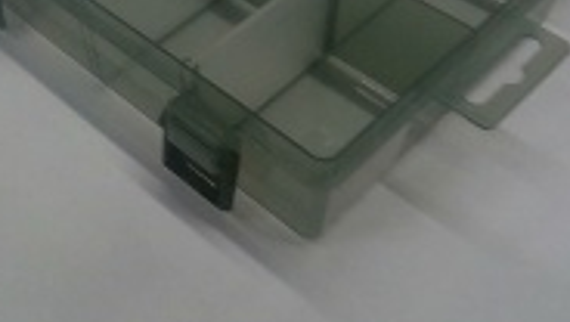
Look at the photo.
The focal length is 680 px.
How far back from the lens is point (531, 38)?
22 centimeters, roughly.
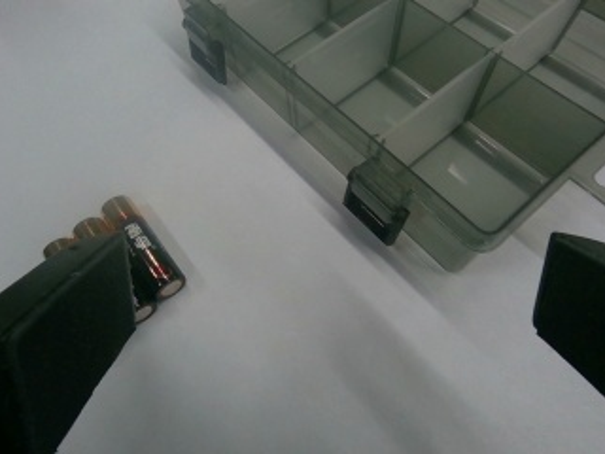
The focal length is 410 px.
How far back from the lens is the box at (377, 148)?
14 centimeters, roughly.
